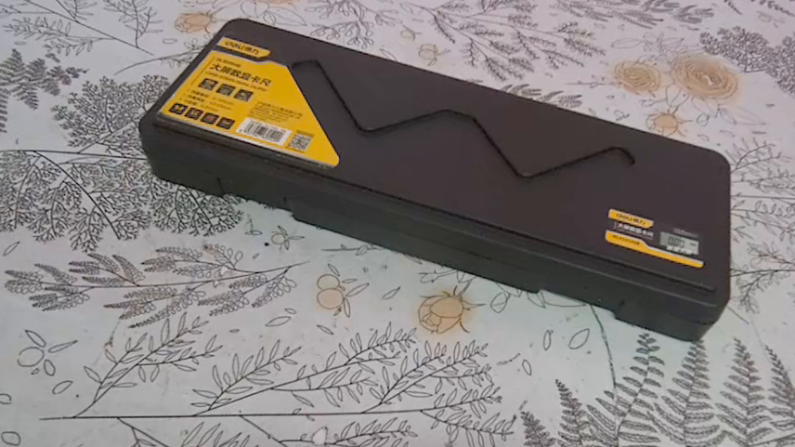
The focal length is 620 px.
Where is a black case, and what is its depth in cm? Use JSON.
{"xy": [440, 181], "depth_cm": 25.5}
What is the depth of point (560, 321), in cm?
25.2
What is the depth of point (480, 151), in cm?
26.8
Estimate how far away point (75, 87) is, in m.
0.303
